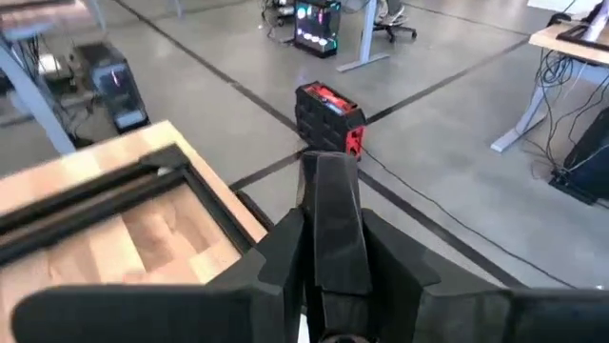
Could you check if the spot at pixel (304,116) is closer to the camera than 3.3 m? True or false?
true
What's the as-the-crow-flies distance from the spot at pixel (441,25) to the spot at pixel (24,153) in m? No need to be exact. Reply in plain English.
Around 4.5 m.
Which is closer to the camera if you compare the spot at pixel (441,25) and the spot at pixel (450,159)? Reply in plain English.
That would be the spot at pixel (450,159).
